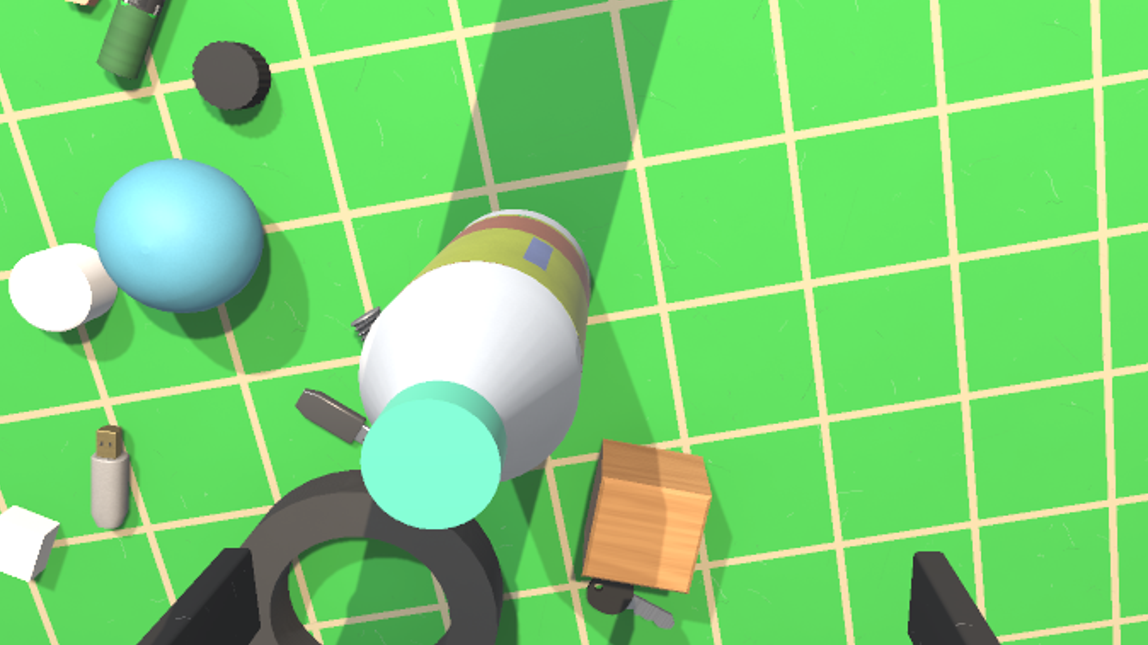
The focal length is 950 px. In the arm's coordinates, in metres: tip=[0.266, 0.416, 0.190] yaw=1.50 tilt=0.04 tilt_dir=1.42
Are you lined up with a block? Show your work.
Block: pixel (646, 516)
Where the gripper would land: (600, 262)
Error right in the picture ≈ 0.017 m
Error up in the picture ≈ -0.091 m
Picture right, in the arm's axes = (cos(yaw), sin(yaw)) = (cos(1.50), sin(1.50)) = (0.071, 0.997)
Picture up, in the arm's axes = (-sin(yaw), cos(yaw)) = (-0.997, 0.071)
Move = error right × picture right + error up × picture up = 0.017 × (0.071, 0.997) + (-0.091) × (-0.997, 0.071) = (0.092, 0.010) m
Target = tip + move = (0.266, 0.416) + (0.092, 0.010) = (0.358, 0.426) m
Distance to move = √(0.092² + 0.010²) = 0.093 m
Lined up (within 0.02 m)? 0.093 ≥ 0.02, so no
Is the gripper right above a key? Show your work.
Key: pixel (624, 601)
Where the gripper would land: (600, 262)
Error right in the picture ≈ 0.009 m
Error up in the picture ≈ -0.152 m
Picture right, in the arm's axes = (cos(yaw), sin(yaw)) = (cos(1.50), sin(1.50)) = (0.071, 0.997)
Picture up, in the arm's axes = (-sin(yaw), cos(yaw)) = (-0.997, 0.071)
Move = error right × picture right + error up × picture up = 0.009 × (0.071, 0.997) + (-0.152) × (-0.997, 0.071) = (0.152, -0.002) m
Target = tip + move = (0.266, 0.416) + (0.152, -0.002) = (0.418, 0.414) m
Distance to move = √(0.152² + (-0.002)²) = 0.152 m
Lined up (within 0.02 m)? 0.152 ≥ 0.02, so no
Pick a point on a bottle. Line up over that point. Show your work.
Bottle: pixel (474, 368)
Where the gripper would land: (600, 262)
Error right in the picture ≈ -0.027 m
Error up in the picture ≈ 0.006 m (as if seen from straight overhead; perspective puts the point's pixel below the landing spot)
Picture right, in the arm's axes = (cos(yaw), sin(yaw)) = (cos(1.50), sin(1.50)) = (0.071, 0.997)
Picture up, in the arm's axes = (-sin(yaw), cos(yaw)) = (-0.997, 0.071)
Move = error right × picture right + error up × picture up = -0.027 × (0.071, 0.997) + 0.006 × (-0.997, 0.071) = (-0.008, -0.026) m
Target = tip + move = (0.266, 0.416) + (-0.008, -0.026) = (0.258, 0.390) m
Distance to move = √((-0.008)² + (-0.026)²) = 0.027 m
Lined up before moving (within 0.02 m)? 0.027 ≥ 0.02, so no
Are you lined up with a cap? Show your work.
Cap: pixel (230, 75)
Where the gripper would land: (600, 262)
Error right in the picture ≈ -0.136 m
Error up in the picture ≈ 0.074 m
Picture right, in the arm's axes = (cos(yaw), sin(yaw)) = (cos(1.50), sin(1.50)) = (0.071, 0.997)
Picture up, in the arm's axes = (-sin(yaw), cos(yaw)) = (-0.997, 0.071)
Move = error right × picture right + error up × picture up = -0.136 × (0.071, 0.997) + 0.074 × (-0.997, 0.071) = (-0.083, -0.130) m
Target = tip + move = (0.266, 0.416) + (-0.083, -0.130) = (0.183, 0.286) m
Distance to move = √((-0.083)² + (-0.130)²) = 0.154 m
Lined up (within 0.02 m)? 0.154 ≥ 0.02, so no
